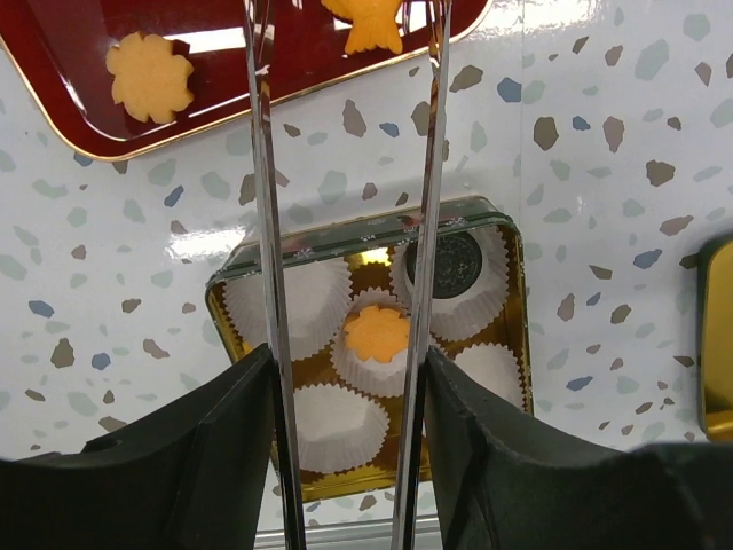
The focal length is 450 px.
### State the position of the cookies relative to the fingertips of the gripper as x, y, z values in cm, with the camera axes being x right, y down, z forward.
(-10.5, -12.7, 7.7)

